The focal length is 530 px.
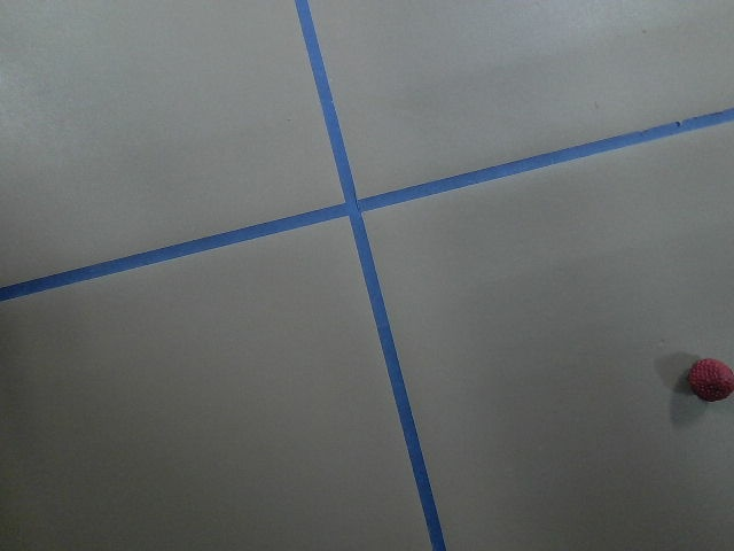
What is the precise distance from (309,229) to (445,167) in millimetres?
116

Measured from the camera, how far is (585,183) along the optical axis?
0.42 m

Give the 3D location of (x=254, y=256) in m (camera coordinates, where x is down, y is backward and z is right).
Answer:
(-0.017, -0.408, -0.087)

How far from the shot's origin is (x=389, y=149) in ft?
1.36

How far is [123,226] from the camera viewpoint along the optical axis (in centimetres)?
40.6

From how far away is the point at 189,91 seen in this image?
413mm

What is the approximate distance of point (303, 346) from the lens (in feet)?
1.33

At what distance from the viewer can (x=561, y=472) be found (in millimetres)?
405

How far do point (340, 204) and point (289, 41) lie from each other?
13.4 cm

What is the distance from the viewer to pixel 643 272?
0.41 meters

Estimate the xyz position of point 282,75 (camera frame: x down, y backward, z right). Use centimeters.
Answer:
(-15.8, -41.5, -6.6)

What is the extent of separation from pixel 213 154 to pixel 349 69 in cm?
12.4

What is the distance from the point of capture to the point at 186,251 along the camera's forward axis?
1.335 feet

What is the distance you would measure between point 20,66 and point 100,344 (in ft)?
0.74

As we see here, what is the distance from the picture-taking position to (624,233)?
0.41 m

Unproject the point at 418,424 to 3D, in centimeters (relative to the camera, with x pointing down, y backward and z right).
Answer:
(11.0, -40.4, 3.8)

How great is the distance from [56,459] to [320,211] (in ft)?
0.89

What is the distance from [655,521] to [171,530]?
365 mm
